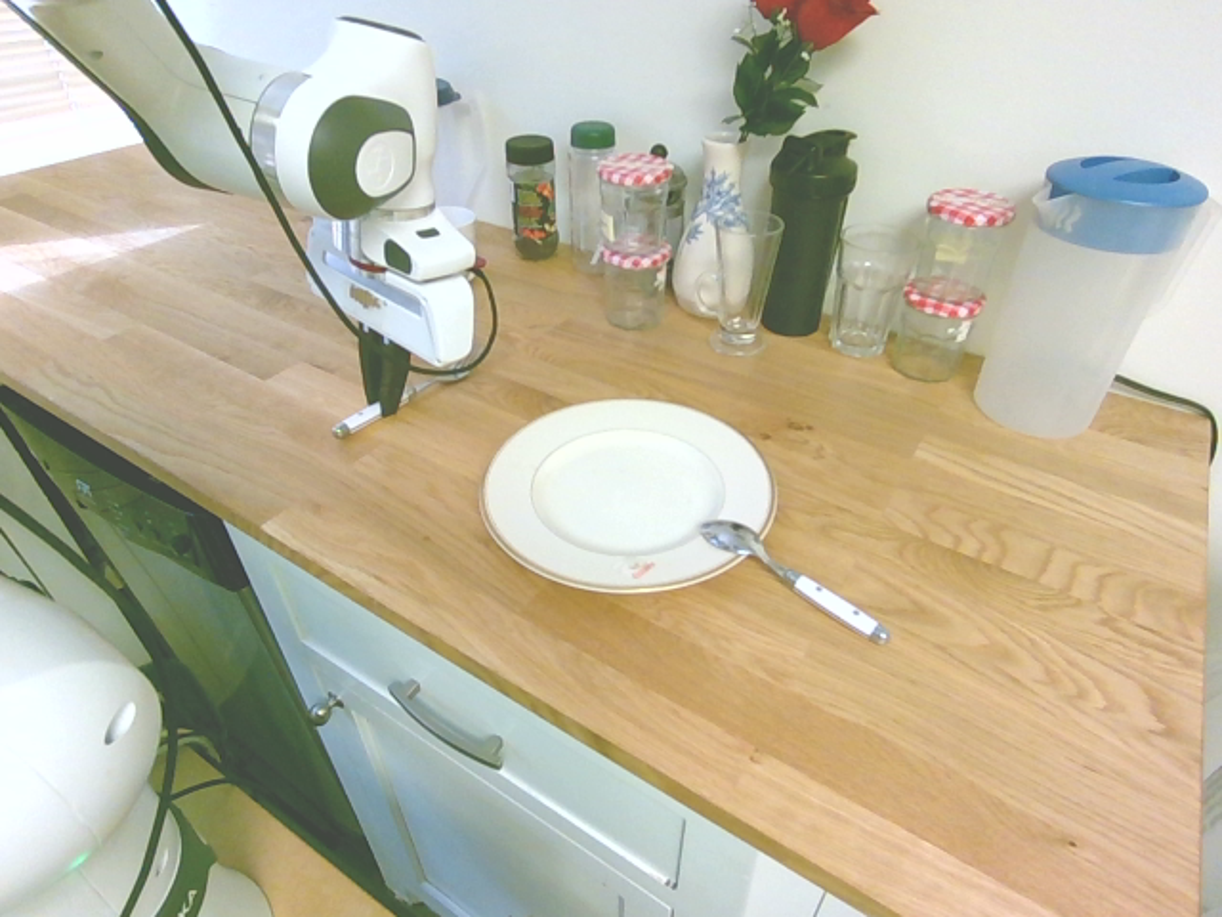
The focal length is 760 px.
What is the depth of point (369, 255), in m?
0.626
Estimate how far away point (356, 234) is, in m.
0.622
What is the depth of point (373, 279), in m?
0.673
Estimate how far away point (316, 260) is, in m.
0.714
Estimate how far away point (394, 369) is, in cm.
72.1
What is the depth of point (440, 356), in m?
0.648
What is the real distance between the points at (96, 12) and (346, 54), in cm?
15.1
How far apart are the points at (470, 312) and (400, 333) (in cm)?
7.0
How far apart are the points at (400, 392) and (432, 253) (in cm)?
17.9
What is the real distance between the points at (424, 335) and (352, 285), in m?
0.101
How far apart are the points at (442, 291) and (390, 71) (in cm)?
16.4
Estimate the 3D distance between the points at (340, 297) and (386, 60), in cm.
23.2
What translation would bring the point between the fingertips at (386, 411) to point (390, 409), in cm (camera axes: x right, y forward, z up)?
0.8, -1.3, 0.1
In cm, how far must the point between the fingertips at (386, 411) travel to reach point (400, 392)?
3.1
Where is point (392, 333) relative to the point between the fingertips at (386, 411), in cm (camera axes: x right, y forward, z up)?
3.1, -8.8, 6.5
